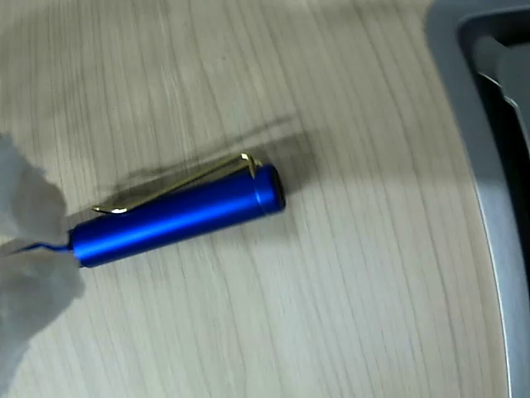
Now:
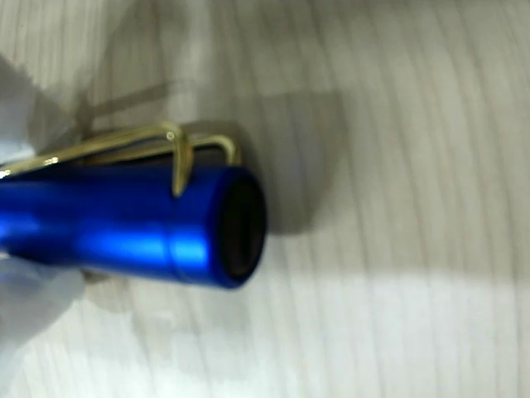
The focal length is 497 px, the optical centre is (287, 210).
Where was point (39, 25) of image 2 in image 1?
[140, 117]
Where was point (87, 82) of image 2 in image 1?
[186, 154]
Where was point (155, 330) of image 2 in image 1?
[236, 264]
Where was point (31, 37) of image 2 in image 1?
[135, 124]
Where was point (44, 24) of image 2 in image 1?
[144, 117]
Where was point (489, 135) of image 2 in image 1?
[366, 173]
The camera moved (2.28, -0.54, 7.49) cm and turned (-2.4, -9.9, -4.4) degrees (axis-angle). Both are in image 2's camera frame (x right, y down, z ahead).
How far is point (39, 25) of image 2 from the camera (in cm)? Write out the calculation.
Same point in image 1: (140, 117)
Lens distortion: too large to triangulate
Estimated depth ≈ 6.2 cm
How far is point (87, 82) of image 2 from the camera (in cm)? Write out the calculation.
Same point in image 1: (186, 154)
Lens distortion: too large to triangulate
Estimated depth ≈ 5.7 cm
